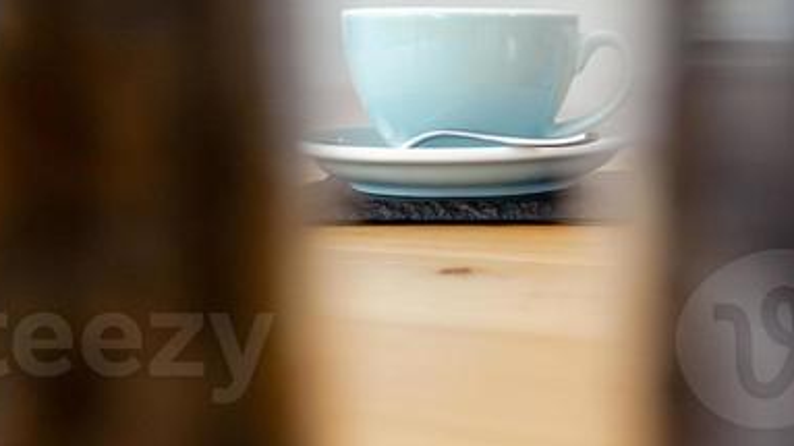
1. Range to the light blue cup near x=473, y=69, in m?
1.237 m
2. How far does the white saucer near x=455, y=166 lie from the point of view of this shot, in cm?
120.4 cm
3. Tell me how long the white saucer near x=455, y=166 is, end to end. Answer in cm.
14.4 cm
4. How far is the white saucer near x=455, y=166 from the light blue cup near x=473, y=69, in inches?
2.3 in
